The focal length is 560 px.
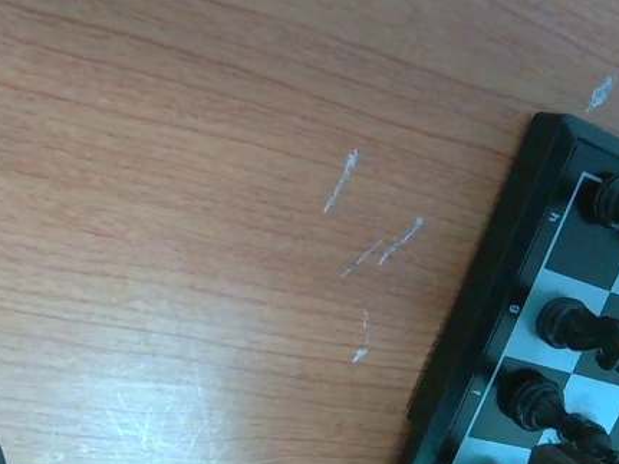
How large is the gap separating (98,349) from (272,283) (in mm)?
56

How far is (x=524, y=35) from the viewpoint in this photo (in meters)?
0.188

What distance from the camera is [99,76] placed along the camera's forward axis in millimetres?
147

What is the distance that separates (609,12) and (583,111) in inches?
1.23

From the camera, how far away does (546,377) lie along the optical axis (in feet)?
0.654

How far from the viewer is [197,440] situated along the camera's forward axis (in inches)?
7.01

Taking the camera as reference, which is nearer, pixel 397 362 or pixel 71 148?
pixel 71 148

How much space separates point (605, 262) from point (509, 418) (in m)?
0.062

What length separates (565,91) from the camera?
7.76 inches

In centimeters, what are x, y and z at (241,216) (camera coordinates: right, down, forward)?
(-2.0, -0.5, 16.8)

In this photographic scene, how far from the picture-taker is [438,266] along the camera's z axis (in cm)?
19.5

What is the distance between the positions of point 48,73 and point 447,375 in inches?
6.07

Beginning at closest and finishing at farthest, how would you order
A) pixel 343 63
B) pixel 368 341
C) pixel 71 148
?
pixel 71 148 < pixel 343 63 < pixel 368 341

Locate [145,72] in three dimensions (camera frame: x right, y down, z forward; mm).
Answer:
(-44, -43, 151)

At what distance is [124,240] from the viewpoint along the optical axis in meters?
0.158

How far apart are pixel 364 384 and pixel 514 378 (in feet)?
0.168

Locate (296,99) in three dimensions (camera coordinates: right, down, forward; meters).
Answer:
(-0.004, -0.038, 0.167)

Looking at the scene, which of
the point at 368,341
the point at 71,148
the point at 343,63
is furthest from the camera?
the point at 368,341

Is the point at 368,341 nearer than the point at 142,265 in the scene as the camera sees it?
No

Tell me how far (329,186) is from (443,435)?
94 millimetres

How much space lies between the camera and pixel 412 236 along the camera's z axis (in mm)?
189

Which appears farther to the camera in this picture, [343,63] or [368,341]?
[368,341]

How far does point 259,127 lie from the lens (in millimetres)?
165
